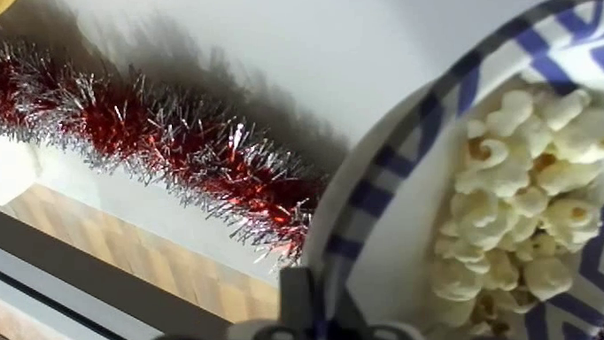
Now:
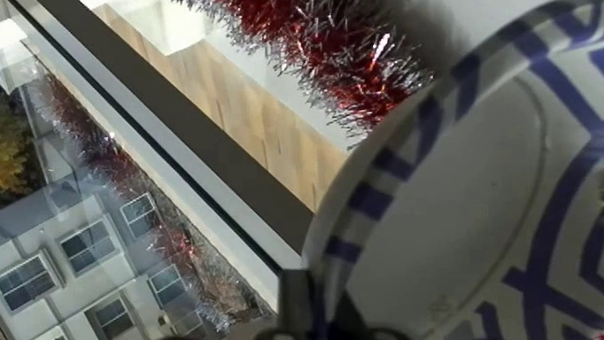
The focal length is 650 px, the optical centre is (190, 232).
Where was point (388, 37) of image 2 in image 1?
[241, 127]
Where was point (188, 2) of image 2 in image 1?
[35, 139]
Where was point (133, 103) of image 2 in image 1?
out of view
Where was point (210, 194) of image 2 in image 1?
[95, 323]
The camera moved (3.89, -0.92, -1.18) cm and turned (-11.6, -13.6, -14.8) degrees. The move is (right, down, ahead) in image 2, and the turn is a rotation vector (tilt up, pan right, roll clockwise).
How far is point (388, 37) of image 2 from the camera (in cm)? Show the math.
Same point in image 1: (241, 127)
Lens distortion: small
With the camera's turn undone = (241, 127) rotated by (11.6, 13.6, 14.8) degrees = (455, 17)
Shift in x = 455 - 388 = 67 px
Pixels from centre = 455 - 190 = 265 px
Depth = (focal length * move right - pixels from centre * move ahead) / shift = (650 * 3.89 - 265 * (-1.18)) / 67 = (2528.5 - (-312.7)) / 67 = 2841.2 / 67 = 42.4 cm
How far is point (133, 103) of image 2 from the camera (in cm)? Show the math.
Same point in image 1: out of view, so can't triangulate
Depth ~ 77.0 cm
